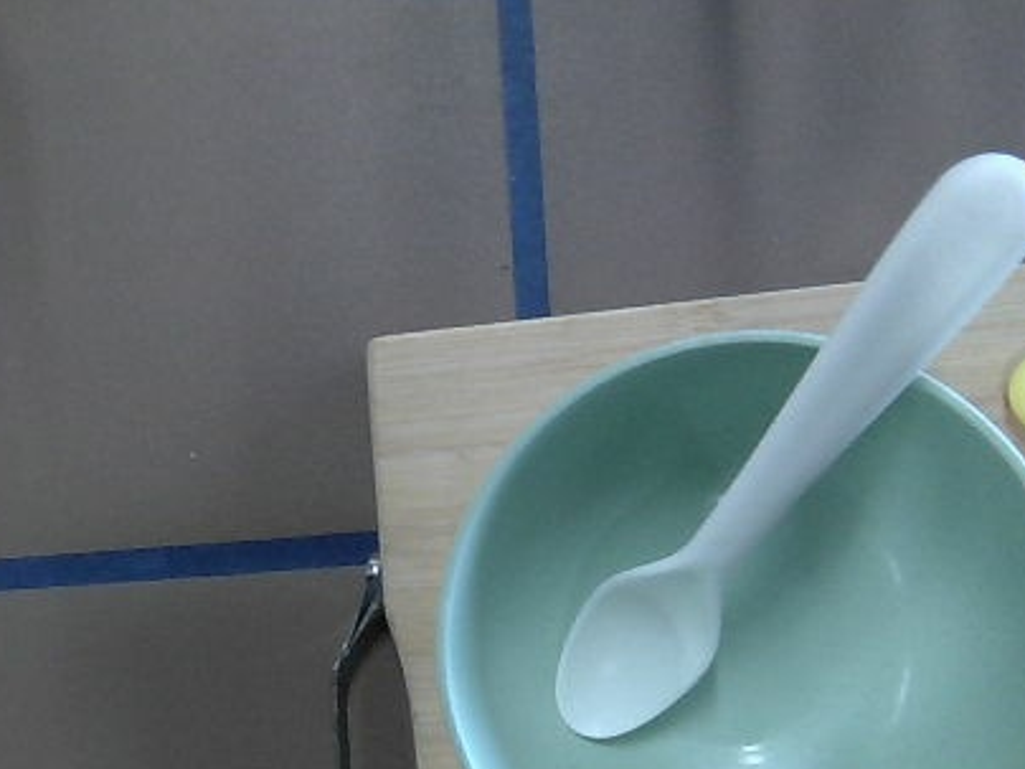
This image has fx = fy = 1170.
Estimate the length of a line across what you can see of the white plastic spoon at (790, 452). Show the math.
Physical span ≈ 16.1 cm
Edge pixels: (571, 727), (1023, 163)
Span in the image = √((1023 - 571)² + (727 - 163)²) = 723 px
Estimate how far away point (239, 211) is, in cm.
35.7
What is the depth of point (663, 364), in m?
0.260
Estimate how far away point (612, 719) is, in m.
0.300
